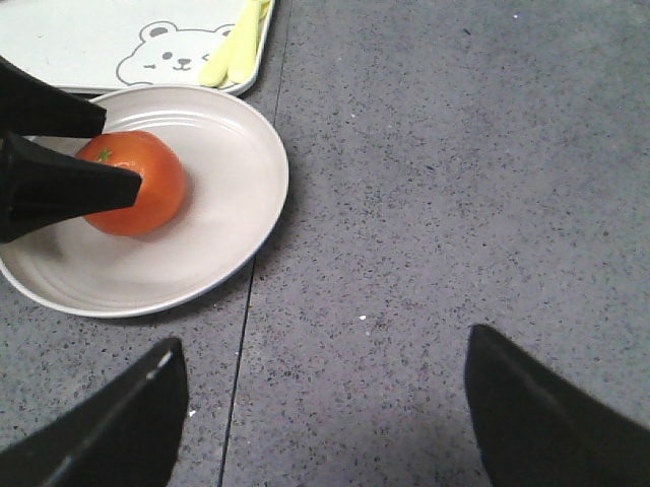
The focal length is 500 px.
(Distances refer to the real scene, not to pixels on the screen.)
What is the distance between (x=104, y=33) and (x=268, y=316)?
0.35 m

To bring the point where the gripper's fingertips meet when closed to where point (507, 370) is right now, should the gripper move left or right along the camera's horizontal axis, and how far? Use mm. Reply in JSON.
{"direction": "right", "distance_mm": 33}

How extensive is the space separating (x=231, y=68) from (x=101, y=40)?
5.68 inches

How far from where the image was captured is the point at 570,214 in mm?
334

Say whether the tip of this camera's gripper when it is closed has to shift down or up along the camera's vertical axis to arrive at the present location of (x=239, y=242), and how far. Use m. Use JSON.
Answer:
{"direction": "up", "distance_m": 0.025}

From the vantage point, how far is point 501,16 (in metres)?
0.47

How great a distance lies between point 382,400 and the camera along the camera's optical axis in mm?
270

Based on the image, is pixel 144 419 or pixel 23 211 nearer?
pixel 144 419

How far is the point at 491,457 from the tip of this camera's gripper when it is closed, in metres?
0.04

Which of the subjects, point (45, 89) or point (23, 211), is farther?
point (45, 89)

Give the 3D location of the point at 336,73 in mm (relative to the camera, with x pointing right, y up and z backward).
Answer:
(7, 138, -431)

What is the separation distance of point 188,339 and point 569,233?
249 millimetres

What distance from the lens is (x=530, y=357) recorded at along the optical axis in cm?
9.6

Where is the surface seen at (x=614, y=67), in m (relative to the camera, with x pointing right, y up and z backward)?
(0.239, 0.138, -0.418)

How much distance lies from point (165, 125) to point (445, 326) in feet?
0.87

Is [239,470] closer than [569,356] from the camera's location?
Yes

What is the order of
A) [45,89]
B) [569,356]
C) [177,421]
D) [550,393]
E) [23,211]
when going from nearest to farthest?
1. [550,393]
2. [177,421]
3. [23,211]
4. [569,356]
5. [45,89]

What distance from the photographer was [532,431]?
0.08 metres

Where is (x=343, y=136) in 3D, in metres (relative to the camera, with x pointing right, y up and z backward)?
(0.012, 0.075, -0.387)

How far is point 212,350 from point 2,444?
118mm

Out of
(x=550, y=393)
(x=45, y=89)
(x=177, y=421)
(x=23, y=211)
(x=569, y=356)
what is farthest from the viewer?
(x=45, y=89)

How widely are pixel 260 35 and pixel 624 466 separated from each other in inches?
17.99

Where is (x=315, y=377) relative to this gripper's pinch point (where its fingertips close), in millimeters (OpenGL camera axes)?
(-8, -49, -161)

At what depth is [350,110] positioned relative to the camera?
0.40 meters

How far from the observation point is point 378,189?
0.35m

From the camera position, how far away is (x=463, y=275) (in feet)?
1.02

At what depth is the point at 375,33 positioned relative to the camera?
1.515 ft
